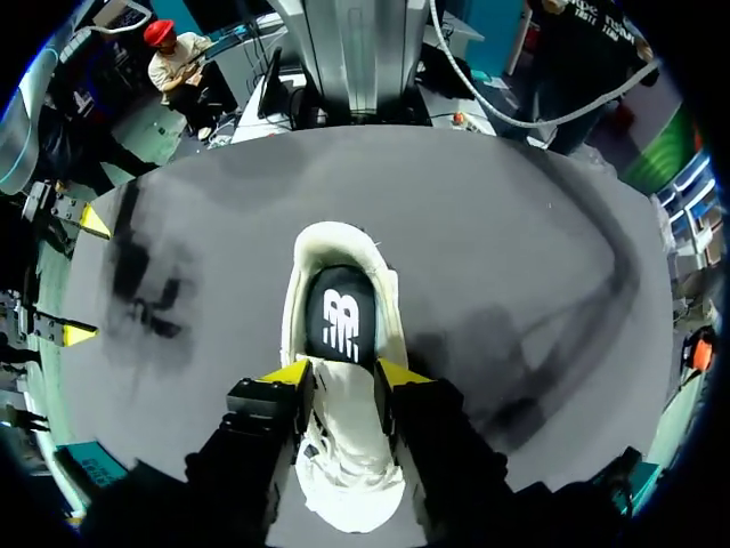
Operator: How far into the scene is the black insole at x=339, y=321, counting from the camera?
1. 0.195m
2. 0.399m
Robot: 1. 0.195m
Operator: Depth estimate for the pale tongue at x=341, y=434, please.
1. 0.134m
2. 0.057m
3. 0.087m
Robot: 1. 0.134m
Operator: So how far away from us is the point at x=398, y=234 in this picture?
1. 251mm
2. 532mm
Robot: 1. 251mm
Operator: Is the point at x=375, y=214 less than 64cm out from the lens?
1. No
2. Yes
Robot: 2. Yes
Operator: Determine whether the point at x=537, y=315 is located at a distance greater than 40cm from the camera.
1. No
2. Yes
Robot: 1. No
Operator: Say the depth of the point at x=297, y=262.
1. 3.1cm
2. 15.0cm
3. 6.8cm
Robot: 2. 15.0cm
